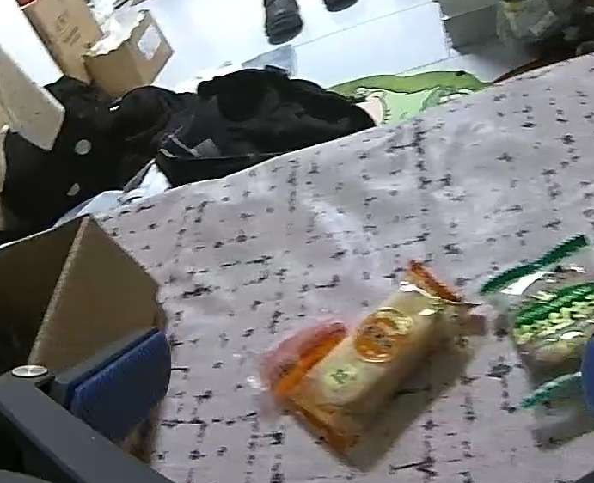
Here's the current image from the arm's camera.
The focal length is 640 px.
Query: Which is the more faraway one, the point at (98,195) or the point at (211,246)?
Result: It's the point at (98,195).
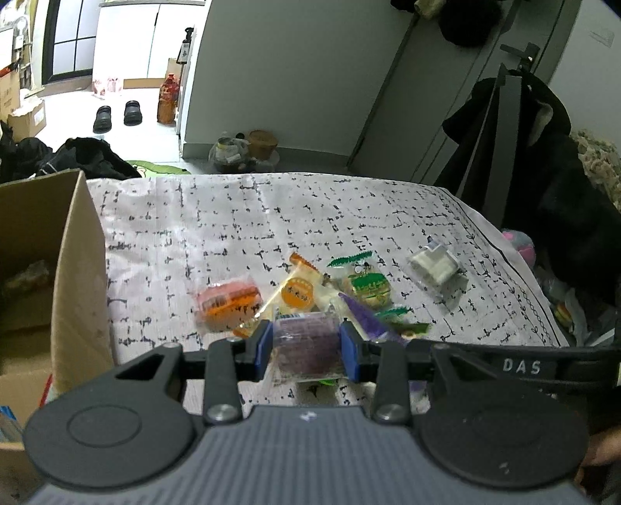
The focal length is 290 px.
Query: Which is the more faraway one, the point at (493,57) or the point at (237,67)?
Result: It's the point at (237,67).
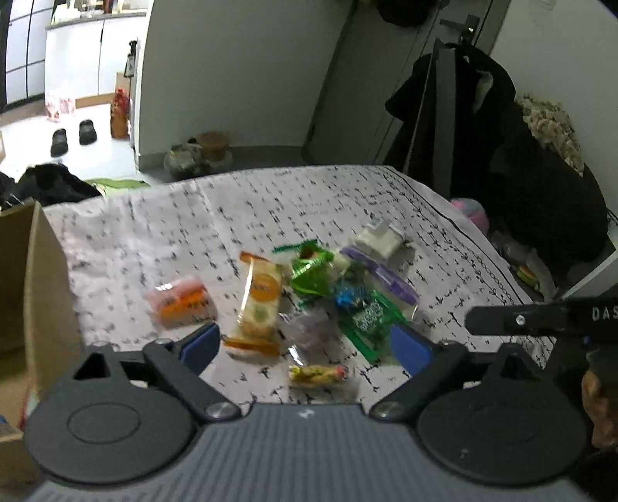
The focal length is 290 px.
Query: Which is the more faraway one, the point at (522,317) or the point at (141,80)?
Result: It's the point at (141,80).
